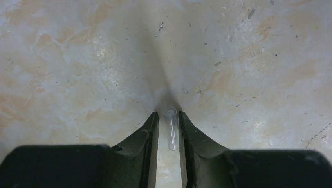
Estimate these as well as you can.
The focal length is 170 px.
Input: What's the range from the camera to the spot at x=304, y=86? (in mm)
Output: 133 millimeters
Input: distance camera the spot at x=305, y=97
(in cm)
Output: 13.8 centimeters
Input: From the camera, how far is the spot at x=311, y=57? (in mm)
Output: 123 millimeters
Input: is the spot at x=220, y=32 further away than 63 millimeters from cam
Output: yes
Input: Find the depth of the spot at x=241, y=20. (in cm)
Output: 11.3 centimeters
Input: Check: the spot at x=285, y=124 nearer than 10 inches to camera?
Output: yes
